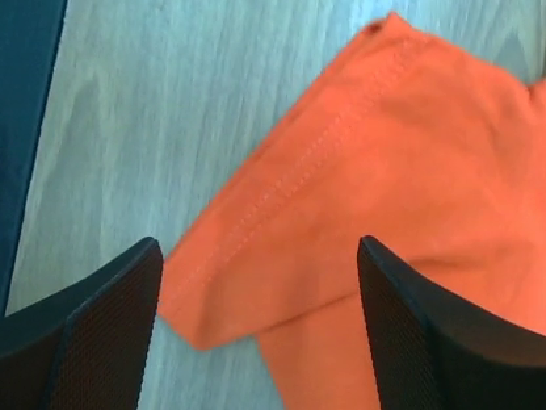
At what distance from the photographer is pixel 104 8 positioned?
0.207 m

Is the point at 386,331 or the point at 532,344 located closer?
the point at 532,344

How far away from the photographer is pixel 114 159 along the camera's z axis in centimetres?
21.1

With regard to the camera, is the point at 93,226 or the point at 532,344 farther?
the point at 93,226

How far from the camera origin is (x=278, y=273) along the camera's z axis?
0.698ft

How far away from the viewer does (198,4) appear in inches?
8.19

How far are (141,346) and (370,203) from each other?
0.377 ft

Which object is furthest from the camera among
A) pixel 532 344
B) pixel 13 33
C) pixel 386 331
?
pixel 13 33

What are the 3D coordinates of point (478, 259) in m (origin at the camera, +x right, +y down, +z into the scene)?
(0.085, 0.023, 0.216)

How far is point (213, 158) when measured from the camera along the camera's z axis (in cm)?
21.2

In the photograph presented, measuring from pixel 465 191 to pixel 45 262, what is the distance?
175 mm

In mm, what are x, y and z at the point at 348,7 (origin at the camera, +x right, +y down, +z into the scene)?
(31, -81, 209)

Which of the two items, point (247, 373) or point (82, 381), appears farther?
point (247, 373)

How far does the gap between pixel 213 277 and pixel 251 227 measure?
25 millimetres

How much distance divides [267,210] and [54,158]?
89 millimetres

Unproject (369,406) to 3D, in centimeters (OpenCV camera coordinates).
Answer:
(4.0, 8.4, 21.8)

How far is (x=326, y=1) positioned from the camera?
0.685 feet

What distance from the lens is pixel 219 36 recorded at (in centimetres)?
20.9

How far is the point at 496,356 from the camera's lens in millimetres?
67

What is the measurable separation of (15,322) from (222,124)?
0.441 ft

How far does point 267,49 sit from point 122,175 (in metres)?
0.078

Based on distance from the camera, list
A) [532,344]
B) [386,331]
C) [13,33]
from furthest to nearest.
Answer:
[13,33]
[386,331]
[532,344]

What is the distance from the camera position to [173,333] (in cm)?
21.6
